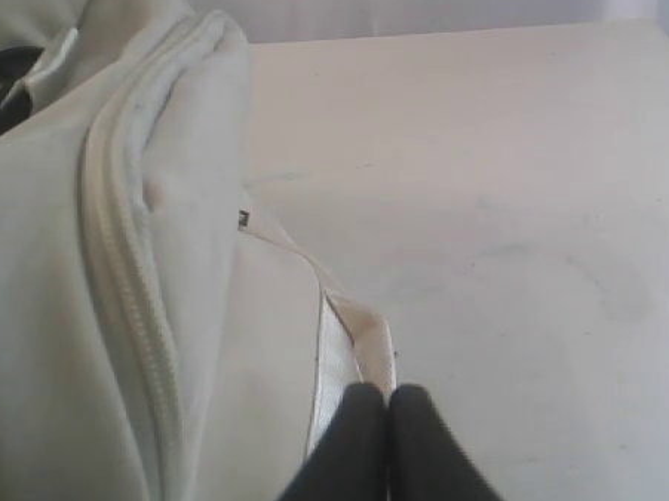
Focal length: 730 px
[request] Estimate how far from the lens pixel column 143, row 320 is. (in inches) Leave out the unit.
[reply] 5.6
[request] Is pixel column 330, row 82 more distant from the camera than 30 inches? Answer yes or no.
[reply] No.
[request] Pick the nearer of pixel column 386, row 196 and pixel column 183, row 37.
[reply] pixel column 183, row 37
[request] Camera-to-pixel column 224, row 138 range (inches)? Leave out the unit.
[reply] 7.7
